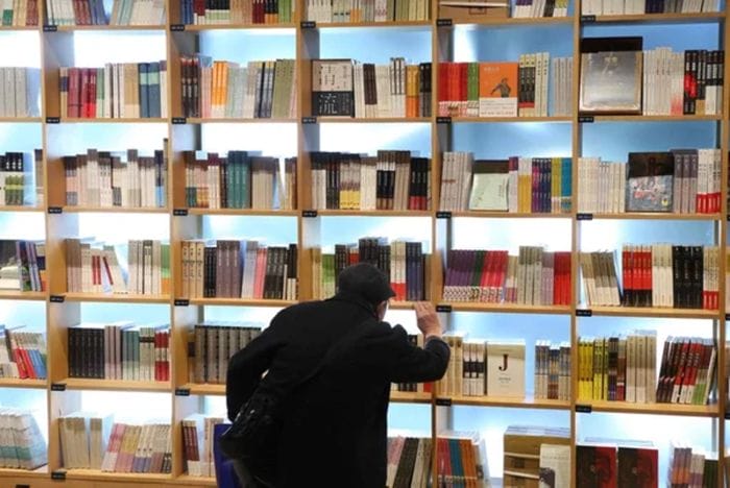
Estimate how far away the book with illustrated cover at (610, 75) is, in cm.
501.6
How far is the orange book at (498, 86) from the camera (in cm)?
513.3
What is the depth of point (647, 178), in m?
5.039
